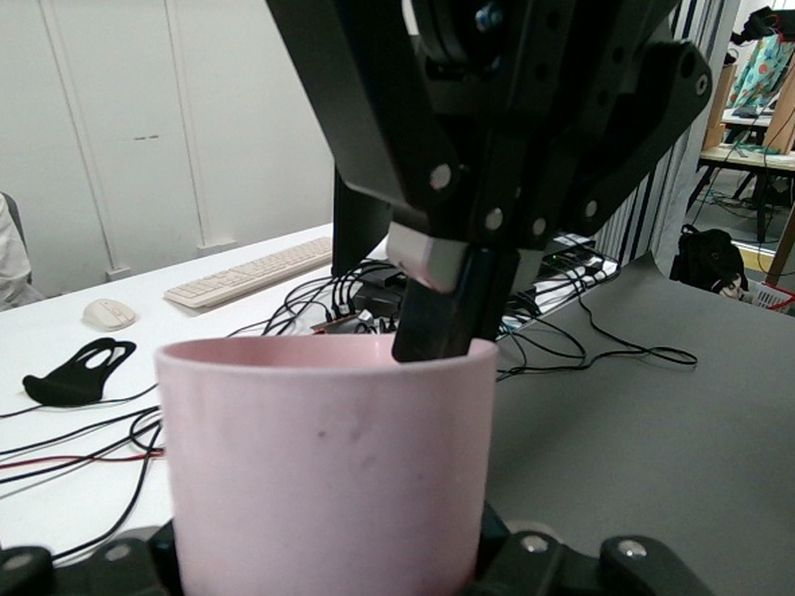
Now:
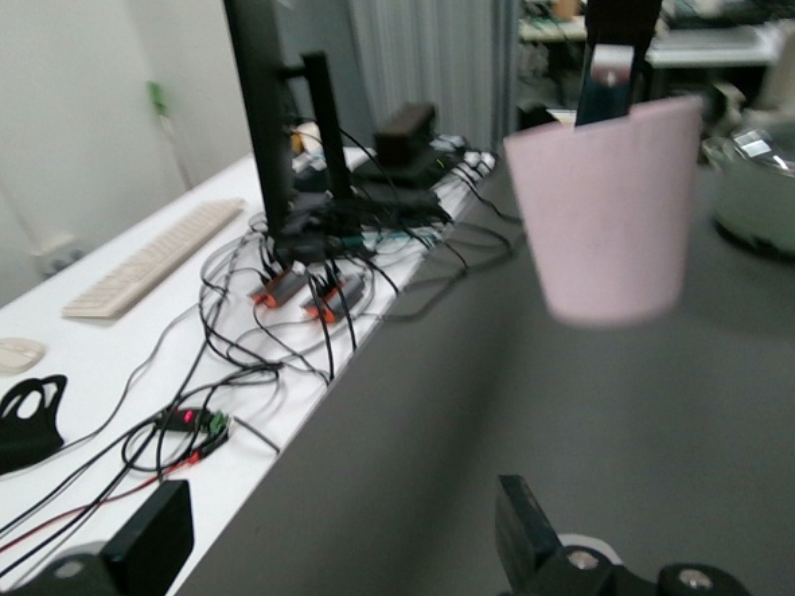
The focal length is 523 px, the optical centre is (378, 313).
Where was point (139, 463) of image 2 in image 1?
[139, 439]
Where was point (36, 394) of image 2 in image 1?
[107, 352]
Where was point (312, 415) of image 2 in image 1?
hidden
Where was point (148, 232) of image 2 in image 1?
[268, 249]
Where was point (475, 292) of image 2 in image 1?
[522, 394]
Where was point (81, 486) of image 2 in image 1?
[89, 439]
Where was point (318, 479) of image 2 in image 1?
hidden
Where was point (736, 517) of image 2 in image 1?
out of view
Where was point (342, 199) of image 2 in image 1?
hidden
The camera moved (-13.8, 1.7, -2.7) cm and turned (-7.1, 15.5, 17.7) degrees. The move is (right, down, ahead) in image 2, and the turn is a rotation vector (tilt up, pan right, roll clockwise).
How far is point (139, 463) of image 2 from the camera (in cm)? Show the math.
Match in image 1: (139, 439)
Lens distortion: small
Corrected for the turn = (139, 439) rotated by (7.1, -15.5, -17.7) degrees = (4, 486)
Shift in x = 4 - 139 = -135 px
Pixels from centre = 4 - 378 = -374 px
Depth = (focal length · move right - pixels from centre · move ahead) / shift = (523 · (-13.8) - (-374) · (-2.7)) / (-135) = (-7217.4 - 1009.8) / (-135) = -8227.2 / (-135) = 60.9 cm
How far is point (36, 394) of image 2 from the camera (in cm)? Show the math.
Match in image 1: (107, 352)
Lens distortion: small
Corrected for the turn = (107, 352) rotated by (7.1, -15.5, -17.7) degrees = (-79, 409)
Shift in x = -79 - 36 = -115 px
Pixels from centre = -79 - 378 = -457 px
Depth = (focal length · move right - pixels from centre · move ahead) / shift = (523 · (-13.8) - (-457) · (-2.7)) / (-115) = (-7217.4 - 1233.9) / (-115) = -8451.3 / (-115) = 73.5 cm
